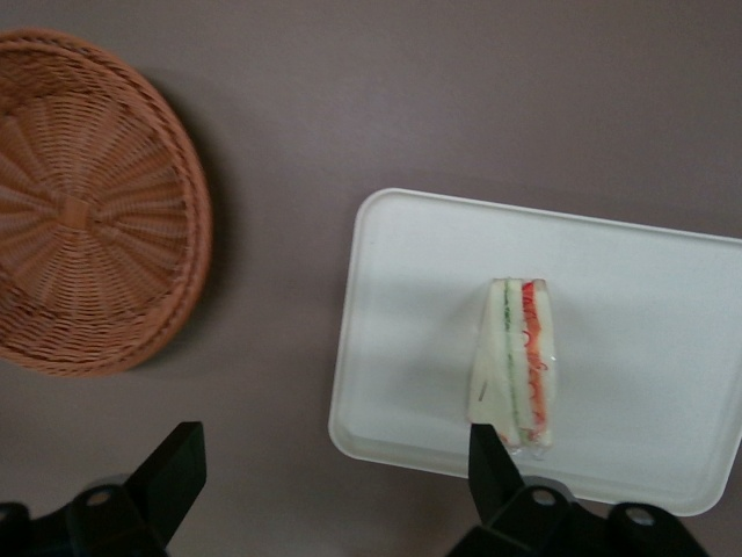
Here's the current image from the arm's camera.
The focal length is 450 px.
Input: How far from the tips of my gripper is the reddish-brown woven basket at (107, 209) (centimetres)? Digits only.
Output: 36.7
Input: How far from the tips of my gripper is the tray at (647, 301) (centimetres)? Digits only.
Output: 35.4
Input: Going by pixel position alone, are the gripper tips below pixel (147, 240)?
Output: yes
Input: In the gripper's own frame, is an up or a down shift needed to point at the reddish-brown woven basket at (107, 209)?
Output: up
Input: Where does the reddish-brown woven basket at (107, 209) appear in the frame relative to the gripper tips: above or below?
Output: above
